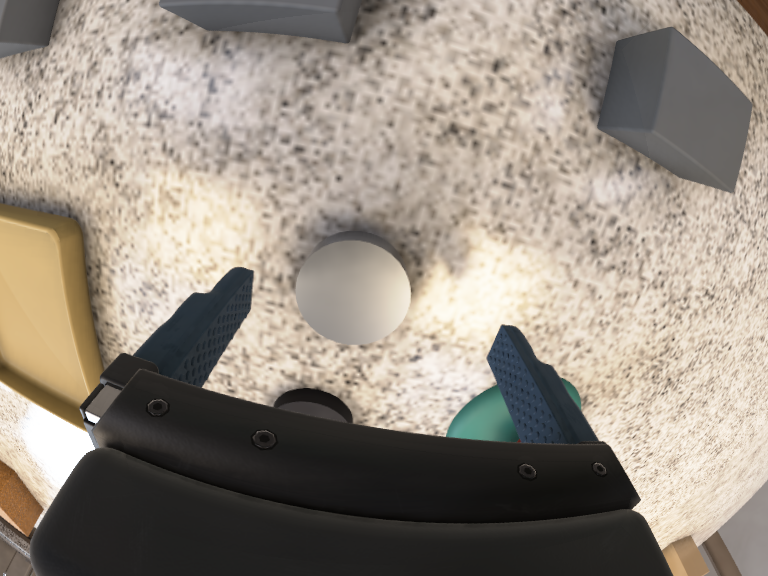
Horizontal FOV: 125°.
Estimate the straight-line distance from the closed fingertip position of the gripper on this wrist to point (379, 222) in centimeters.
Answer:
5.7

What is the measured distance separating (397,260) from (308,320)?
0.058 metres

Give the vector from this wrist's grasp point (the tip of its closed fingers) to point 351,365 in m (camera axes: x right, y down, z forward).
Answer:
(-0.018, 0.037, 0.069)

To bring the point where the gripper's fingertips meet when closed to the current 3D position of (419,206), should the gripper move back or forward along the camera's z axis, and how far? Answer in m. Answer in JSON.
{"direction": "forward", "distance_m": 0.028}

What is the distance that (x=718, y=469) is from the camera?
347mm

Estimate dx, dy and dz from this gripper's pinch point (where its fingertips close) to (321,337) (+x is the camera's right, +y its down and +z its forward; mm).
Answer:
(-35, 17, 60)

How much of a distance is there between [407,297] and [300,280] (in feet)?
0.183

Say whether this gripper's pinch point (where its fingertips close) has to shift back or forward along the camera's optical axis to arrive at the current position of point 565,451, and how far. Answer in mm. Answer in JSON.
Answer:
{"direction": "back", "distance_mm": 86}

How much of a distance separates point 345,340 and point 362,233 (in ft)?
0.194

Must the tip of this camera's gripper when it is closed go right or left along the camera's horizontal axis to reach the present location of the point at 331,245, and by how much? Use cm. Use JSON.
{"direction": "left", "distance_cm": 2.3}

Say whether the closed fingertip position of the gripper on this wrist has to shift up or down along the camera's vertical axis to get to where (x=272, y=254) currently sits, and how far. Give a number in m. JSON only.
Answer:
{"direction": "up", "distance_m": 0.032}

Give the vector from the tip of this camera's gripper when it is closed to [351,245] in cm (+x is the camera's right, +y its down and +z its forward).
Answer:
(-1.3, -3.4, 1.8)

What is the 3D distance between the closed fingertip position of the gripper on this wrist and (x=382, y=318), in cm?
3.5

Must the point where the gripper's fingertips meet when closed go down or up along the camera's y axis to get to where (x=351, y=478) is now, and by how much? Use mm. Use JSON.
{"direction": "down", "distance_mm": 18}

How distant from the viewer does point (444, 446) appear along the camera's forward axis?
0.206 feet

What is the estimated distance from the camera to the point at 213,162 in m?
0.167

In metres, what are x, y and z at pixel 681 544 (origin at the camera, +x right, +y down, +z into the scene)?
(0.735, 0.634, 0.477)

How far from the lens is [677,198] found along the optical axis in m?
0.175

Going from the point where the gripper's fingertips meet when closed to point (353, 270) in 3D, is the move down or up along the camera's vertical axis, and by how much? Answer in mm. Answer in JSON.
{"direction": "up", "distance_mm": 22}

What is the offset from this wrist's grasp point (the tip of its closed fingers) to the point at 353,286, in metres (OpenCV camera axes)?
(-0.013, -0.014, 0.027)
